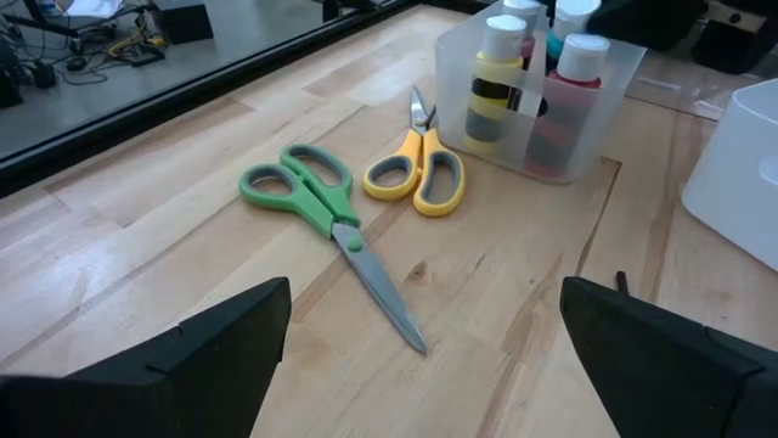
Which sideways error, right or left from the camera's view, does the red bottle at pixel x=579, y=89 have when the gripper is the reference?
(1) right (2) left
(1) right
Hit the red bottle at pixel x=579, y=89 sideways toward the nearest side edge of the frame. Which way is that, left or right?
(1) right (2) left
(1) right
